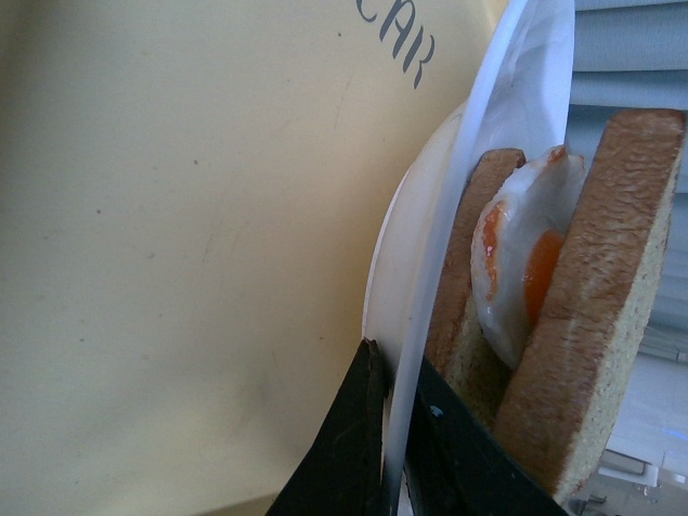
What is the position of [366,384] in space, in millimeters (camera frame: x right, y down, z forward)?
(4, 24, 80)

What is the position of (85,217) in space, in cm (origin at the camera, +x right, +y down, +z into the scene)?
(-4.4, -0.7, 7.2)

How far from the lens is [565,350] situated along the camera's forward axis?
9.8 centimetres

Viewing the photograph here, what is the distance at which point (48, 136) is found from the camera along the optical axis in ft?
0.215

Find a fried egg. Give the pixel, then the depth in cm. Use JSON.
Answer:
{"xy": [517, 270], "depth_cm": 11.5}

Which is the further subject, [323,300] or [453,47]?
[453,47]

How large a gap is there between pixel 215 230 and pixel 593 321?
0.088 m

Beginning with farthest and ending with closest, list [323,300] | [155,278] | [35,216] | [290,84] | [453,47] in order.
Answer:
[453,47] → [323,300] → [290,84] → [155,278] → [35,216]

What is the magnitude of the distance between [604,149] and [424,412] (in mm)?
87

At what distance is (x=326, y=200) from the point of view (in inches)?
5.03

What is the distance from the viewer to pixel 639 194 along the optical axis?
103mm

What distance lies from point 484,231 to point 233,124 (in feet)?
0.228

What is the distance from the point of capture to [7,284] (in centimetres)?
6.4

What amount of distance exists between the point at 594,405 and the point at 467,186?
74 mm

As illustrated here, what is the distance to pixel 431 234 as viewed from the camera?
6.9cm

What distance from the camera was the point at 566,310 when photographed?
10.1cm

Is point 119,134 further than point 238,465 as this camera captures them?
No

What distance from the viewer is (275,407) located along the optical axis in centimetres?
12.2
